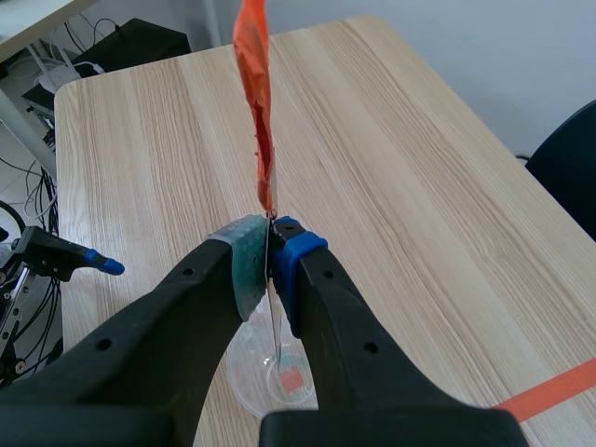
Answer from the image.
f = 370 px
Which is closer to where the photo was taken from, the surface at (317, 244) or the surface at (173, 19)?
the surface at (317, 244)
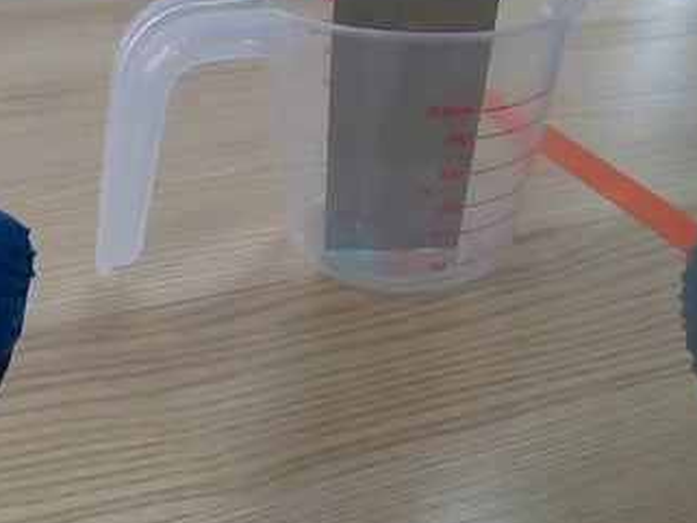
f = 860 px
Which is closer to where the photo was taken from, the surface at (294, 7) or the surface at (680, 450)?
the surface at (680, 450)
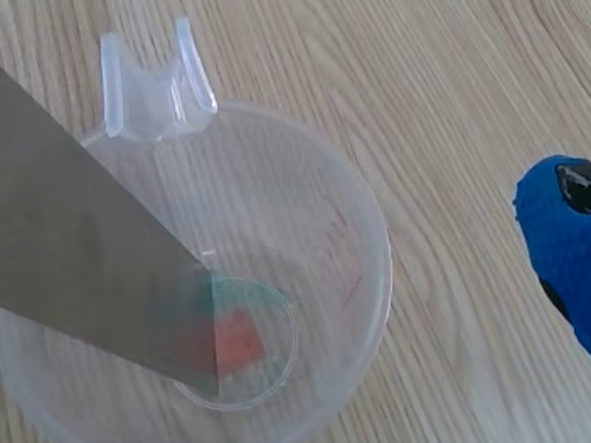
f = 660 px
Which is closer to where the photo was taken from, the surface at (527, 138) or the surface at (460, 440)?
the surface at (460, 440)
